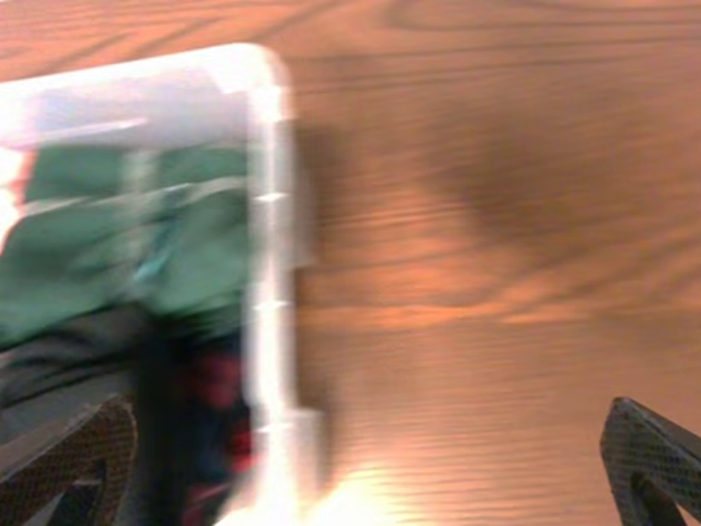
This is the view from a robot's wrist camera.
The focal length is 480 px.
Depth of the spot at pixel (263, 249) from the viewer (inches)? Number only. 8.6
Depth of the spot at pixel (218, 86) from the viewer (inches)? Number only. 10.1
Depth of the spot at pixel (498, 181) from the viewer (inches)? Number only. 13.6
